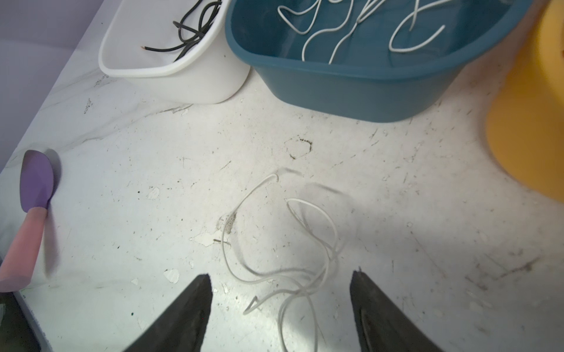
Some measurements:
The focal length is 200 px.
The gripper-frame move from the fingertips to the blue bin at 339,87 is 0.04 meters right, 0.08 meters up and 0.06 meters forward.
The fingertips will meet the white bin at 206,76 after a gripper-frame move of 0.06 meters left, 0.08 meters up and 0.13 meters forward.
